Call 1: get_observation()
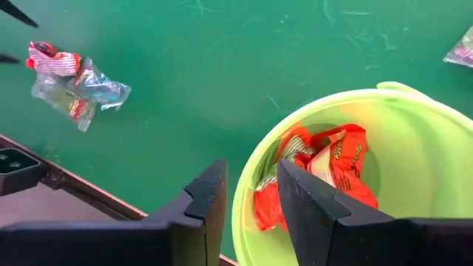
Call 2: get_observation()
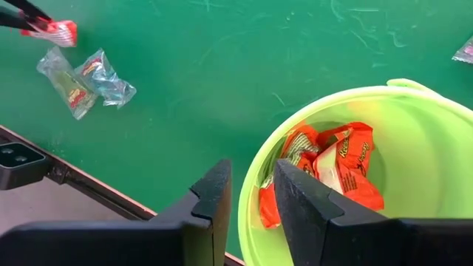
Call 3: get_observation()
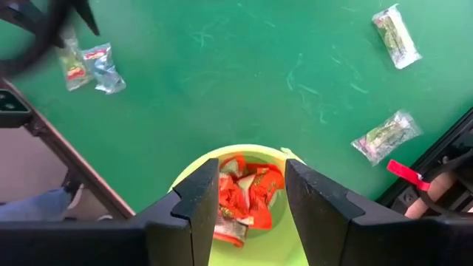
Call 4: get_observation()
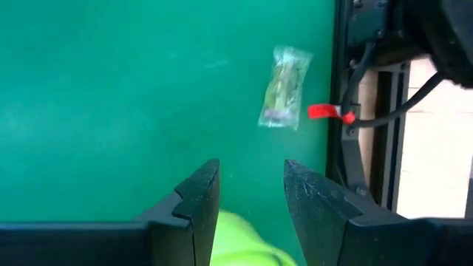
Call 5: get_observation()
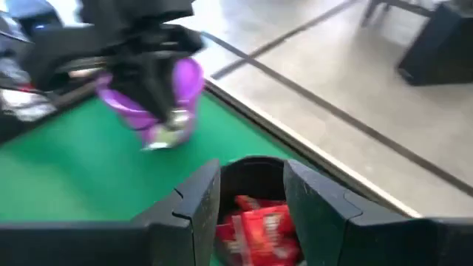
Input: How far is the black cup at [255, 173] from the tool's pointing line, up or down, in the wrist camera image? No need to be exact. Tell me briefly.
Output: Estimate: 12 cm down.
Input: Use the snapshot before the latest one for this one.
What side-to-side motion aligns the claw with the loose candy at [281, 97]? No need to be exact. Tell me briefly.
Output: About 3 cm right.
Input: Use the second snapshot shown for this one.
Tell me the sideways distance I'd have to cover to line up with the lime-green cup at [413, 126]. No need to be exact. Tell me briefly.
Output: For the lime-green cup at [413, 126]: 11 cm right.
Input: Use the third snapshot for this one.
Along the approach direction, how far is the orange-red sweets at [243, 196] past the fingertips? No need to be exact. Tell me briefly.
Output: About 13 cm along the axis.
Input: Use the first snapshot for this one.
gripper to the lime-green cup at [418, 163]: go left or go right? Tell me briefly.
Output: Looks like right.
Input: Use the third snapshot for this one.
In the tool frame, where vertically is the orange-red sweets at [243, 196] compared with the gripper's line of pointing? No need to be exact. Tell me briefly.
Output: 11 cm down relative to the gripper axis.
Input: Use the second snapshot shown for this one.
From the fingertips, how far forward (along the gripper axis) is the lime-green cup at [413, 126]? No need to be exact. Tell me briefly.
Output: Looks like 5 cm.
